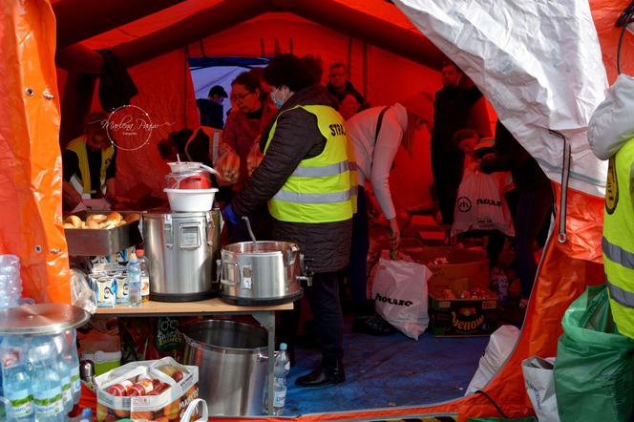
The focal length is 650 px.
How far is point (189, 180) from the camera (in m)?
3.059
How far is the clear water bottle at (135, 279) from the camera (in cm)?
294.3
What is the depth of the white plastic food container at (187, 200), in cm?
299.2
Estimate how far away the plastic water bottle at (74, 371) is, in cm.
260.0
